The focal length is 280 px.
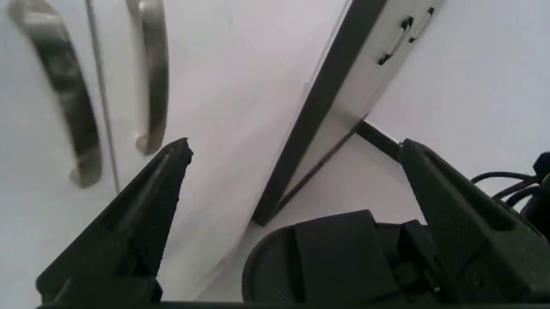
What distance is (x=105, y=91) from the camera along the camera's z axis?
0.576 feet

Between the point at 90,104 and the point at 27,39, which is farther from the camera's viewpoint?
the point at 90,104

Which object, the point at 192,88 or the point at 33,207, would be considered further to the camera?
the point at 192,88

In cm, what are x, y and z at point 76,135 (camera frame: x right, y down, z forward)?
(-11.4, -1.4, 16.3)

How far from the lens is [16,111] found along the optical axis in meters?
0.140

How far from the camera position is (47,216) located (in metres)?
0.181

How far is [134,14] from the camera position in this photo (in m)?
0.169

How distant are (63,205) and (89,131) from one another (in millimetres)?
60

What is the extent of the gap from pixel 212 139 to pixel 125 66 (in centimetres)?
15.5

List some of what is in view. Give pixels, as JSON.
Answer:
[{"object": "black slipper", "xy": [335, 257]}, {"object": "handles", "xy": [153, 69]}, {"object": "dark panel", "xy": [313, 109]}]

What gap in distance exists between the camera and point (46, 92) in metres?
0.146

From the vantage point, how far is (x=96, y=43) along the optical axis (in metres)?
0.158

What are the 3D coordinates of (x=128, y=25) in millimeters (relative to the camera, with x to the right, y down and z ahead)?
(-88, -82, 170)

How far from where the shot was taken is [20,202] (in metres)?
0.161

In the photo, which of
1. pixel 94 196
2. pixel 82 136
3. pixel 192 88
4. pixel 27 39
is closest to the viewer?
pixel 27 39

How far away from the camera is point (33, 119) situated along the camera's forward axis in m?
0.148

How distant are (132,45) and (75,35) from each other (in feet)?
0.117

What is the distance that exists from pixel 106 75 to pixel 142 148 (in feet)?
0.221
